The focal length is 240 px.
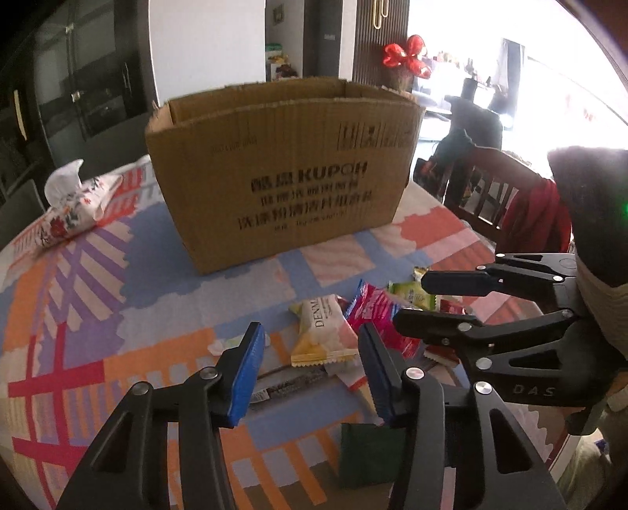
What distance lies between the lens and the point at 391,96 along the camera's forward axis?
199 millimetres

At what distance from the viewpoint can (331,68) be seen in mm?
2099

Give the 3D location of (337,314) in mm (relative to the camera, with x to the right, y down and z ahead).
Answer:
(18, 33, 165)

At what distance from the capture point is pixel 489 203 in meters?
1.359

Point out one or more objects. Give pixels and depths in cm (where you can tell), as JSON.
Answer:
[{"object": "dark green packet", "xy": [369, 455], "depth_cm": 12.0}, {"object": "open cardboard box", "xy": [283, 173], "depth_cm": 17.1}, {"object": "patterned tablecloth", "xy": [79, 314]}, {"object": "dark bar", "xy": [291, 387], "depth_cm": 15.1}, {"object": "red-pink packet", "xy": [377, 310], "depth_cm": 17.4}, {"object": "floral tissue pack", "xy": [75, 208]}]

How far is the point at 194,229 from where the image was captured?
17.5 centimetres

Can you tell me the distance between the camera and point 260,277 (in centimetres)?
22.3

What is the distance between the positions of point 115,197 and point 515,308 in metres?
0.644

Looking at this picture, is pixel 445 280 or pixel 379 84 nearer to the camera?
pixel 445 280

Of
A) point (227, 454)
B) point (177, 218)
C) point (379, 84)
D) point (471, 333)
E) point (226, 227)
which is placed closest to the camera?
point (471, 333)

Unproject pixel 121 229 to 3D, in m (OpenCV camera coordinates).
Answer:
(-0.276, -0.055, 0.269)

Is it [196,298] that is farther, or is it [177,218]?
[196,298]

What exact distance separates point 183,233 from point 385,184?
0.189 meters

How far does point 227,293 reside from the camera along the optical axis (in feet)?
0.690

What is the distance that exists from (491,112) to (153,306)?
144.6cm

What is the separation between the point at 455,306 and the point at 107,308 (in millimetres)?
347

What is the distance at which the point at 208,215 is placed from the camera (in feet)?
0.563

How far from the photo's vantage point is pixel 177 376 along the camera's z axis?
157 millimetres
